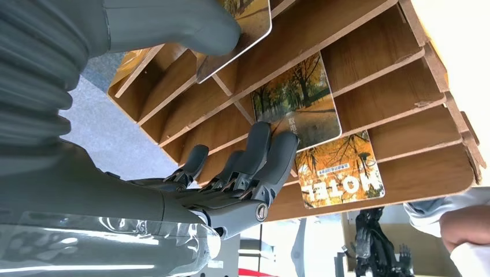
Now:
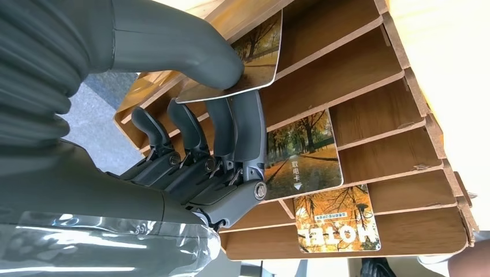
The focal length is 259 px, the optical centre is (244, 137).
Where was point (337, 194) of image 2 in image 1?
[338, 147]
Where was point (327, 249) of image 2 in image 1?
[331, 202]
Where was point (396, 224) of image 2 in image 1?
[400, 171]
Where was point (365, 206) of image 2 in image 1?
[367, 154]
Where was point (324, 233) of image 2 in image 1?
[327, 186]
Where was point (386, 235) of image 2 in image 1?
[391, 183]
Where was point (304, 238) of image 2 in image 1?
[308, 194]
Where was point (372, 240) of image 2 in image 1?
[376, 187]
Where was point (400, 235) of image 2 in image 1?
[405, 182]
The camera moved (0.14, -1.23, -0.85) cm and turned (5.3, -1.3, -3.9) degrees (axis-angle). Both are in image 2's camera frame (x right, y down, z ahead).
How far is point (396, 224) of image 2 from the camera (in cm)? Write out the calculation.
In image 1: (400, 171)
Lens distortion: small
Without the rotation = (400, 171) rotated by (-5.3, 1.3, 3.9) degrees = (408, 208)
Shift in y = 208 − 224 = -16 px
Pixels from centre = 208 − 137 = 71 px
Depth = (focal length × move down − pixels from centre × move ahead) ÷ shift = (259 × (-1.23) − 71 × (-0.85)) ÷ (-16) = (-318.57 − (-60.35)) ÷ (-16) = -258.22 ÷ (-16) = 16.1 cm
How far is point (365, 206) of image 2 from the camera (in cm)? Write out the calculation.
In image 1: (367, 154)
Lens distortion: small
Without the rotation = (367, 154) rotated by (-5.3, 1.3, 3.9) degrees = (374, 187)
Shift in y = 187 − 206 = -19 px
Pixels from centre = 187 − 137 = 50 px
Depth = (focal length × move down − pixels from centre × move ahead) ÷ shift = (259 × (-1.23) − 50 × (-0.85)) ÷ (-19) = (-318.57 − (-42.5)) ÷ (-19) = -276.07 ÷ (-19) = 14.5 cm
